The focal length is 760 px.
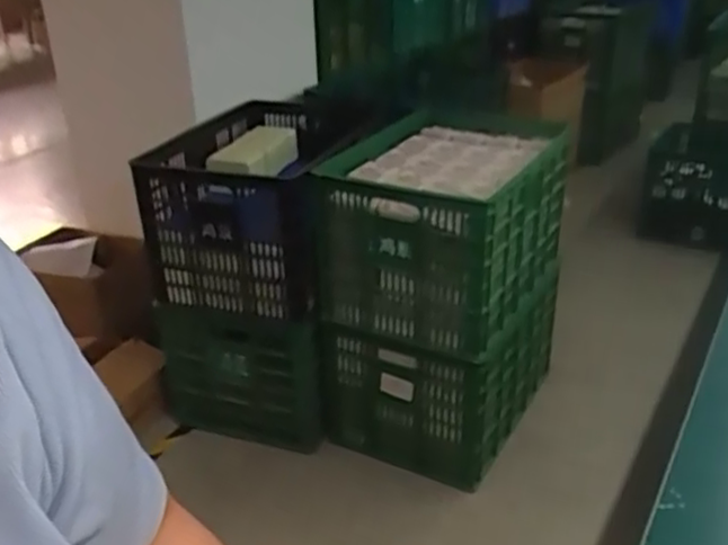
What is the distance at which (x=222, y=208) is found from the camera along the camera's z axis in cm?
180.1

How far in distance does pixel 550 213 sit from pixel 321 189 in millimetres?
606

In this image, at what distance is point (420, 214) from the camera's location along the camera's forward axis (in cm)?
163.8

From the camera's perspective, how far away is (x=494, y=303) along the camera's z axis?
5.655ft

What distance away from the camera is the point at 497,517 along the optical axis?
1.811 m

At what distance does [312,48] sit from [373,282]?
1.196m

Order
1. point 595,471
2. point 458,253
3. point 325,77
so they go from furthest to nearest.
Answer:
point 325,77 > point 595,471 > point 458,253

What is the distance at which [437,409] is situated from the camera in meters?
1.822

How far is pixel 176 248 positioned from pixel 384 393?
0.635 meters

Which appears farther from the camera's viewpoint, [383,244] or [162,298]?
[162,298]

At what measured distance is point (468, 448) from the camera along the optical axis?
1.834 meters

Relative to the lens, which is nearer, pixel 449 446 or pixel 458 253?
pixel 458 253

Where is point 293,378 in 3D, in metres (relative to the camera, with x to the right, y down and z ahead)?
(-0.182, 0.276, 1.961)

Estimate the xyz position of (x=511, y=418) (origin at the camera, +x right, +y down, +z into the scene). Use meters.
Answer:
(0.401, 0.398, 2.066)

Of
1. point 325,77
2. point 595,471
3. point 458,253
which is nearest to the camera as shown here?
point 458,253

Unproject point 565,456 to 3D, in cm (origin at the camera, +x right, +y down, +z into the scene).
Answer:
(50.0, 45.8, 188.3)

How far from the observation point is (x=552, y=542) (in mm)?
1645

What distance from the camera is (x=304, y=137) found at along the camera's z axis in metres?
2.229

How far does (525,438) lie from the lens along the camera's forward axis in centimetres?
204.4

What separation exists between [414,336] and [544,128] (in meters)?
0.593

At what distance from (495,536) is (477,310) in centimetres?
53.1

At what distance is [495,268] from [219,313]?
2.352 ft
